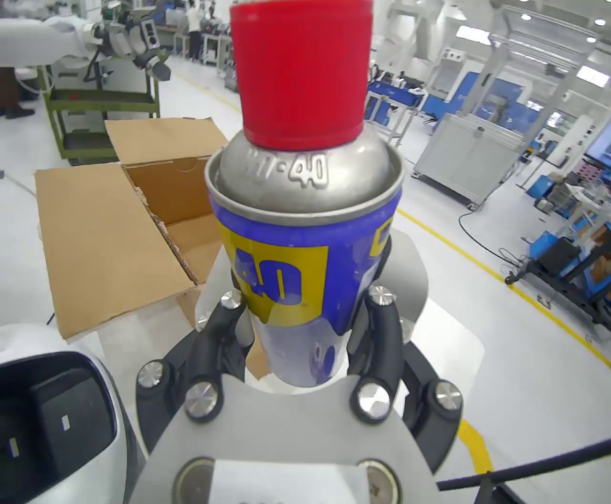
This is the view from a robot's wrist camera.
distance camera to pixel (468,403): 102.9 centimeters.
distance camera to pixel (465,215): 271.0 centimeters.
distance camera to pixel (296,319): 8.7 centimeters.
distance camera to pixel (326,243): 6.2 centimeters.
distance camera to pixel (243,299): 9.3 centimeters.
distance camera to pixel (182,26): 444.1 centimeters.
